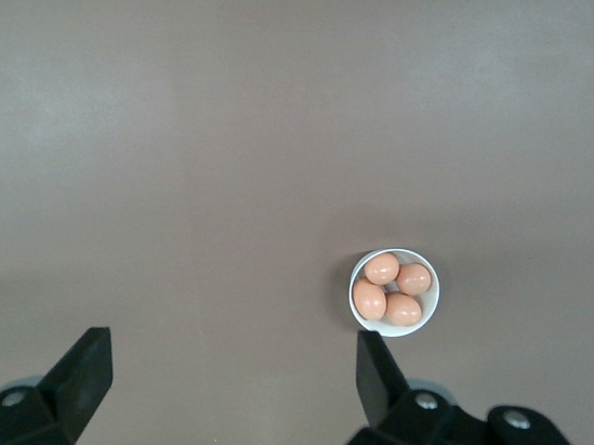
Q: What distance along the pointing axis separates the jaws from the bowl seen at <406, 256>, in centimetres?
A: 39.0 cm
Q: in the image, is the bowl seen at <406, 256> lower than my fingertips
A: no
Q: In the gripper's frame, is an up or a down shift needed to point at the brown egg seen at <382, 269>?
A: down
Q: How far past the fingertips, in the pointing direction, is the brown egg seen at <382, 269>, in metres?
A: 0.363 m
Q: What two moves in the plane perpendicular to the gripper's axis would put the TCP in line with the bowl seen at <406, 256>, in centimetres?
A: right by 20.4 cm, then down by 7.9 cm
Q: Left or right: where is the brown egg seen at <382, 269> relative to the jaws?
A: right
